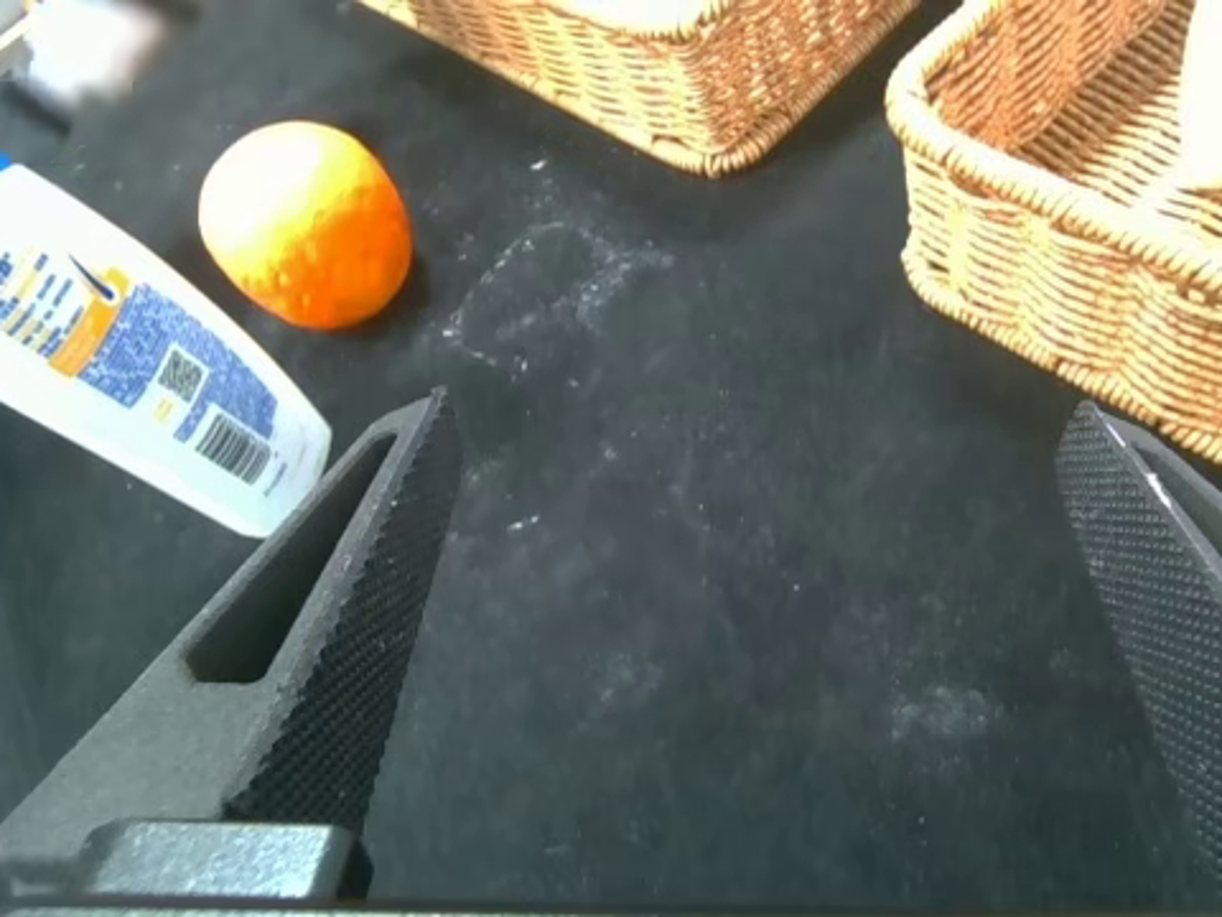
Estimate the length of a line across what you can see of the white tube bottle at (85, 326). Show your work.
Real span ≈ 5.9 cm
Endpoints: (36, 418), (133, 239)
Span in pixels = √((133 - 36)² + (418 - 239)²) = 204 px
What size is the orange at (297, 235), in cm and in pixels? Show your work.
Real span ≈ 7.1 cm
Endpoints: (241, 292), (375, 159)
Span in pixels = √((375 - 241)² + (292 - 159)²) = 189 px
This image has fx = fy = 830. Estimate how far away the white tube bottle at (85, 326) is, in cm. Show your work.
Depth = focal length · real span / span in pixels = 830 · 5.9 / 204 = 24.0 cm
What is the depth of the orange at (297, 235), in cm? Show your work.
Depth = focal length · real span / span in pixels = 830 · 7.1 / 189 = 31.2 cm
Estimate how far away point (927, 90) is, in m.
0.229
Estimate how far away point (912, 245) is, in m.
0.268
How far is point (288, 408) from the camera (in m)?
0.297
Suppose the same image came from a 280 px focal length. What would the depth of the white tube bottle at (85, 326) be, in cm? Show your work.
Depth = focal length · real span / span in pixels = 280 · 5.9 / 204 = 8.1 cm
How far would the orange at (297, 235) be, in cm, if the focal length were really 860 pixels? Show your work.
Depth = focal length · real span / span in pixels = 860 · 7.1 / 189 = 32.3 cm
